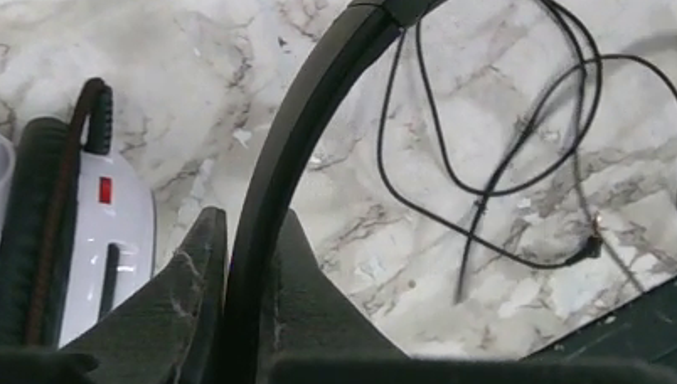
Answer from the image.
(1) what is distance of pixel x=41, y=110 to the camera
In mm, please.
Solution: 300
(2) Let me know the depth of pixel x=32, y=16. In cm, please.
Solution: 29.0
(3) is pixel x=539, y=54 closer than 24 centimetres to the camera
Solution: No.
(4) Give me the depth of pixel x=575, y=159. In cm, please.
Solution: 40.0
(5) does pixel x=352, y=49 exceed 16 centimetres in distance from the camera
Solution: No.
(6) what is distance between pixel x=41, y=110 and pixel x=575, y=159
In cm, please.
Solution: 27.2
